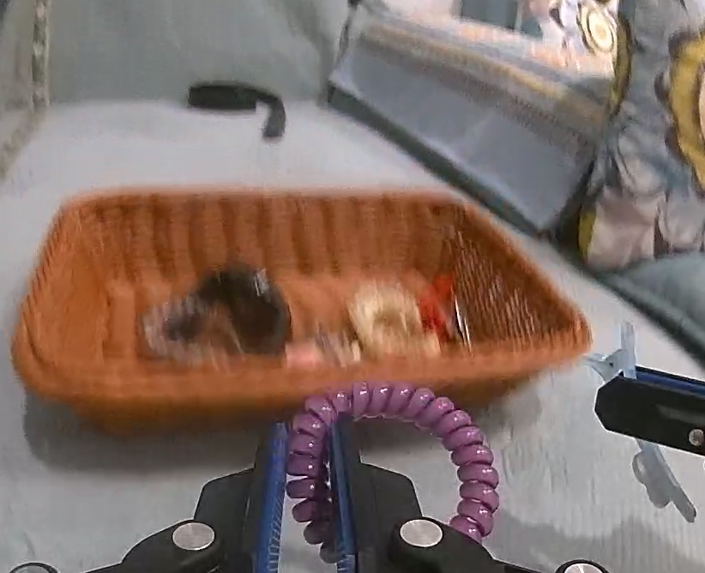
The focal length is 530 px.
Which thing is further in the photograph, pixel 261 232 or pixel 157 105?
pixel 157 105

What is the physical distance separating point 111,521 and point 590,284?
19.12 inches

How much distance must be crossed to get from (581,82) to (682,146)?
7.96 inches

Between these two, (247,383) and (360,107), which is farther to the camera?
(360,107)

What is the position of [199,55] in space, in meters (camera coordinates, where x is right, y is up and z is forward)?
(-0.309, 0.484, 0.991)

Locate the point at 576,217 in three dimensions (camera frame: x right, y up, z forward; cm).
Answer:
(26.1, 8.1, 57.1)

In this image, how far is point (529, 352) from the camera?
24.7 centimetres

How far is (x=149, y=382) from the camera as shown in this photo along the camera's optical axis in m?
0.19

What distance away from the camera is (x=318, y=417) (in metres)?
0.13

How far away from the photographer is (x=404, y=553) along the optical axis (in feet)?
0.23

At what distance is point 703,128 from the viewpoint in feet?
1.42

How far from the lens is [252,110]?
0.97 m

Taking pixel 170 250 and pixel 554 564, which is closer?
pixel 554 564

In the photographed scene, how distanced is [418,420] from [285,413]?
0.12 meters

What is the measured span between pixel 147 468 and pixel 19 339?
0.274ft

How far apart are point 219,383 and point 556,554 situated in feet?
0.57

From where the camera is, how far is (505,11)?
1.26 m

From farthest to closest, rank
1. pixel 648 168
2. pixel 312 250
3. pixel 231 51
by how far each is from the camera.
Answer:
pixel 231 51, pixel 648 168, pixel 312 250

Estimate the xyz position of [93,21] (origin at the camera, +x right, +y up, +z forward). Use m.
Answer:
(-0.510, 0.545, 0.878)

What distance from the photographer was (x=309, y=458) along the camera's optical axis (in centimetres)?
11.9

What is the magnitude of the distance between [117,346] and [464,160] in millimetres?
577

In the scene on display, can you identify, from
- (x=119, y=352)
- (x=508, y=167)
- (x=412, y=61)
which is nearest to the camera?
(x=119, y=352)

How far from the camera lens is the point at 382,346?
0.29m
